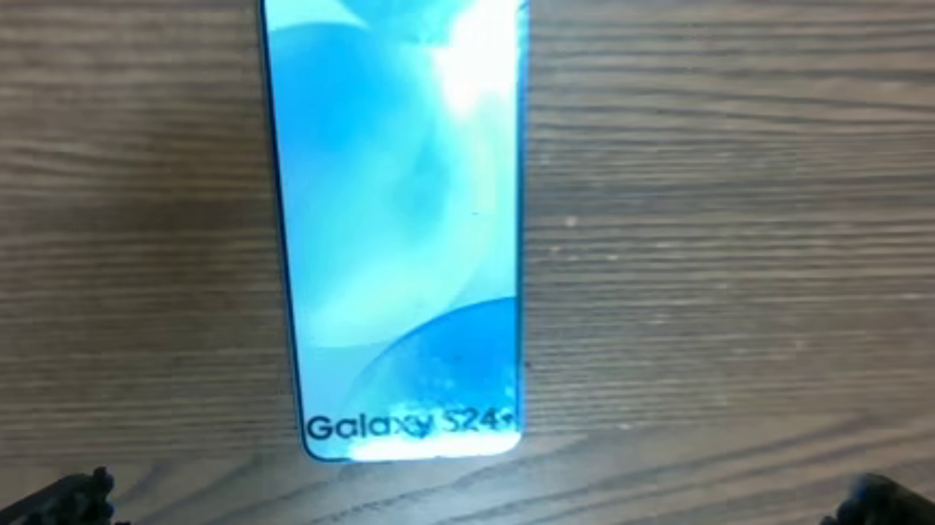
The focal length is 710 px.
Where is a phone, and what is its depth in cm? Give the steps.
Location: (395, 209)
Edge pixels: (280, 218), (521, 204)
Size in pixels = sqrt((521 - 280)^2 + (218 - 204)^2) = 241 px
Physical size: about 7.4 cm
Distance from the camera = focal length * physical size / size in pixels = 710 * 7.4 / 241 = 21.8 cm
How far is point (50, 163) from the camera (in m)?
0.213
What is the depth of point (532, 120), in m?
0.221
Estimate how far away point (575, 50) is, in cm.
21.6
